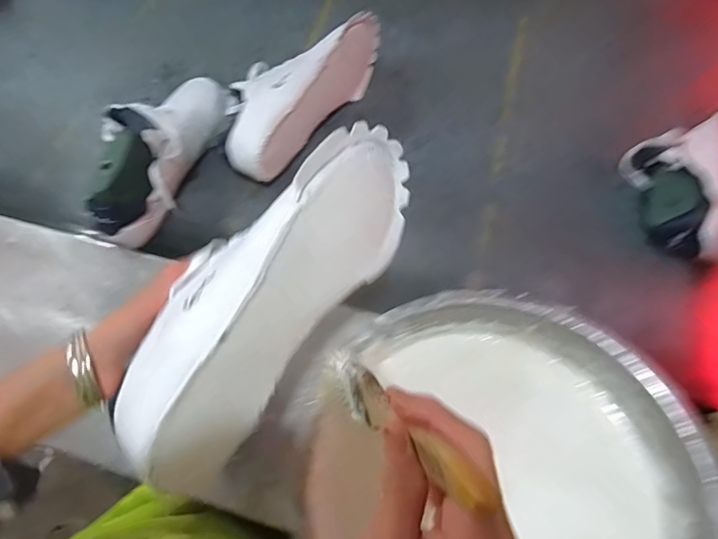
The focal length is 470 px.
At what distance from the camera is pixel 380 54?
0.764m

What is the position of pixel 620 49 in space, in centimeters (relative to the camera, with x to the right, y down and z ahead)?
(39.1, -33.2, 76.5)

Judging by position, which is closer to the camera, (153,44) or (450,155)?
(450,155)

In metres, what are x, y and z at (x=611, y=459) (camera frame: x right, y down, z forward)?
(0.226, 0.173, 0.448)

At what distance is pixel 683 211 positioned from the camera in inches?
23.09

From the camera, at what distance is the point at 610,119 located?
0.702 meters

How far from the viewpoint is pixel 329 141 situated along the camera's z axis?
33.7 cm

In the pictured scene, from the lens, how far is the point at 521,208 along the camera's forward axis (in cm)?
64.1

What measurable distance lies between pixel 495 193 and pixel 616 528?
0.397 meters

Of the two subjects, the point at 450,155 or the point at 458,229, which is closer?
the point at 458,229

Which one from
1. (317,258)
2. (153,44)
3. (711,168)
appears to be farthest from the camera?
(153,44)

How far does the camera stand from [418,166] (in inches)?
26.48

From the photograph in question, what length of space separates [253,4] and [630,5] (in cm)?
61.8

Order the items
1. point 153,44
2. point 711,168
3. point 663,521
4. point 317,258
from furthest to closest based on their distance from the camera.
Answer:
point 153,44 → point 711,168 → point 663,521 → point 317,258

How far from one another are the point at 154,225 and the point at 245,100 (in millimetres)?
211

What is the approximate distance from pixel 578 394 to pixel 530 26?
609 mm

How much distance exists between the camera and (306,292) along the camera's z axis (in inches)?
13.37

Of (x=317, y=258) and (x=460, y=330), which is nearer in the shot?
(x=317, y=258)

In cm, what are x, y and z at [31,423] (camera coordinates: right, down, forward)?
(-24.0, 11.3, 32.0)

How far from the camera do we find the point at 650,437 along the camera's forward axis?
0.436 m

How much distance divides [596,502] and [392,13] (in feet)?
2.466

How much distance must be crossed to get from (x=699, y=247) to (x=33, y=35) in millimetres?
1047

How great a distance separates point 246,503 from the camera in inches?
17.78
